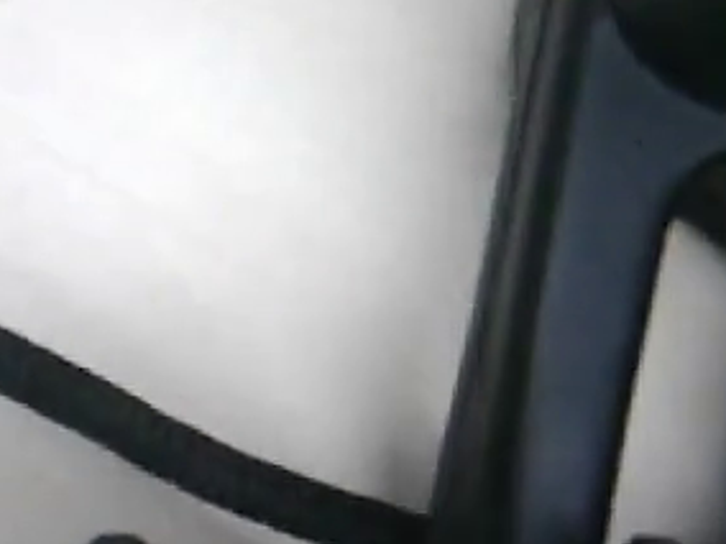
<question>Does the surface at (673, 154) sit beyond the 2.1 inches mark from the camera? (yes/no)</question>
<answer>yes</answer>
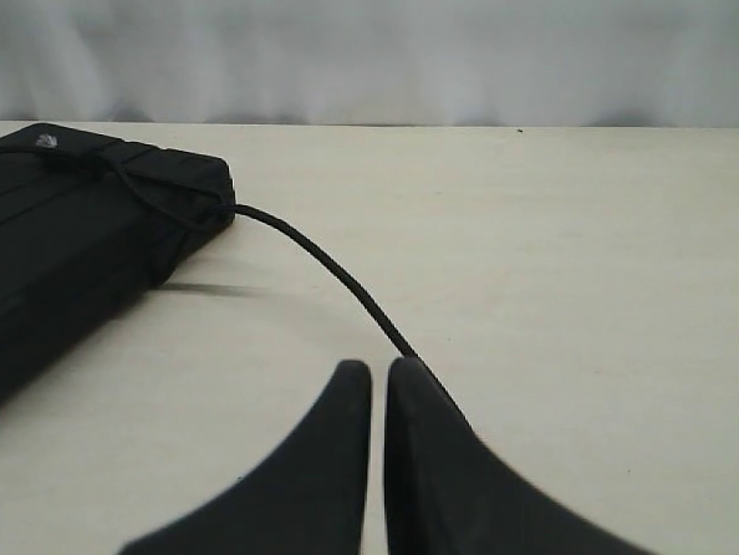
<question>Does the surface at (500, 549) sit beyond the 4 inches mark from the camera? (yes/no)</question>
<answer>no</answer>
